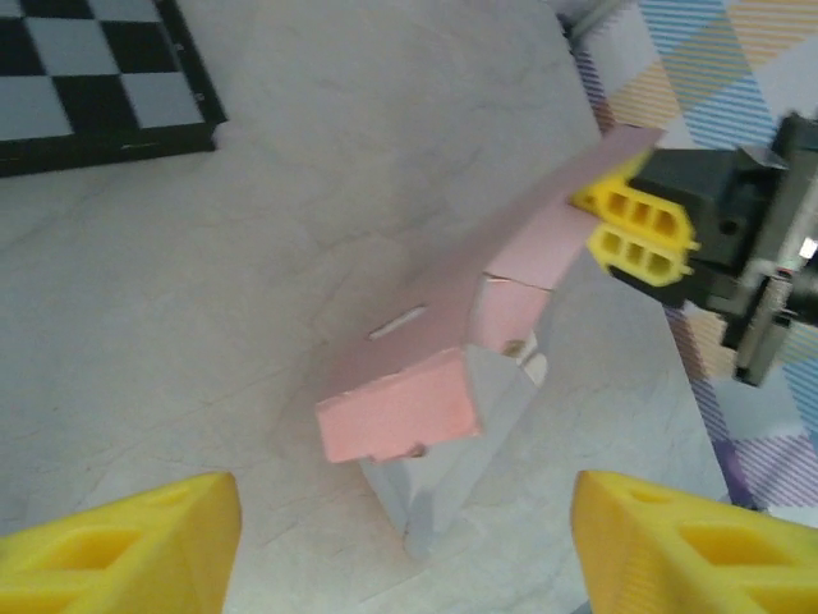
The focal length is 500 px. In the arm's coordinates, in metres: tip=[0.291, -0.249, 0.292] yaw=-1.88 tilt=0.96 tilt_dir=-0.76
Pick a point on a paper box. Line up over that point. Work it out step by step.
Paper box: pixel (422, 398)
Going straight down, the gripper lands at: (169, 505)
Gap right in the picture ~ 0.058 m
Gap up in the picture ~ 0.038 m
Picture right, in the arm's axes = (cos(yaw), sin(yaw)) = (cos(-1.88), sin(-1.88)) = (-0.304, -0.953)
Picture up, in the arm's axes = (-sin(yaw), cos(yaw)) = (0.953, -0.304)
Move = gap right * picture right + gap up * picture up = 0.058 * (-0.304, -0.953) + 0.038 * (0.953, -0.304) = (0.019, -0.067) m
Goal = tip + move = (0.291, -0.249) + (0.019, -0.067) = (0.310, -0.316) m
Distance to move = sqrt(0.019**2 + (-0.067)**2) = 0.070 m
Lined up before the move (within 0.02 m)? 0.070 >= 0.02, so no
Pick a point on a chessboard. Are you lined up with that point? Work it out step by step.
Chessboard: pixel (90, 77)
Going straight down, the gripper lands at: (169, 505)
Gap right in the picture ~ -0.093 m
Gap up in the picture ~ 0.252 m
Picture right, in the arm's axes = (cos(yaw), sin(yaw)) = (cos(-1.88), sin(-1.88)) = (-0.304, -0.953)
Picture up, in the arm's axes = (-sin(yaw), cos(yaw)) = (0.953, -0.304)
Move = gap right * picture right + gap up * picture up = -0.093 * (-0.304, -0.953) + 0.252 * (0.953, -0.304) = (0.268, 0.012) m
Goal = tip + move = (0.291, -0.249) + (0.268, 0.012) = (0.559, -0.237) m
Distance to move = sqrt(0.268**2 + 0.012**2) = 0.268 m
Lined up (within 0.02 m)? 0.268 >= 0.02, so no
